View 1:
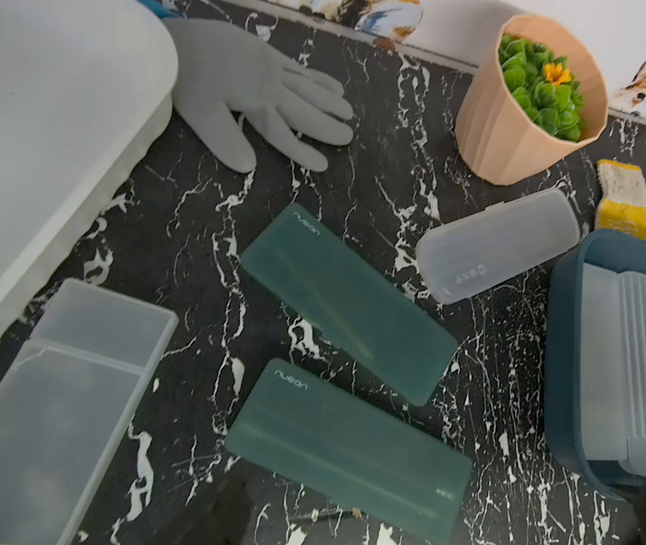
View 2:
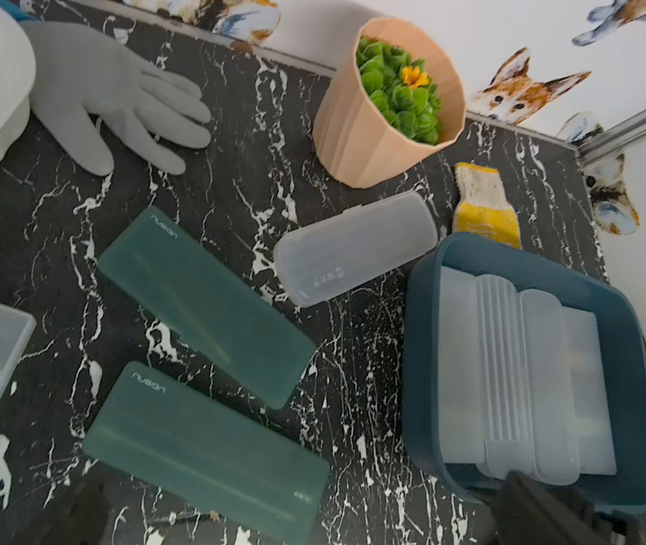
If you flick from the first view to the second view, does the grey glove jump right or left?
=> left
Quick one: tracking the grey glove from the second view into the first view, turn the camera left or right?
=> right
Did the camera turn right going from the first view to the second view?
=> yes
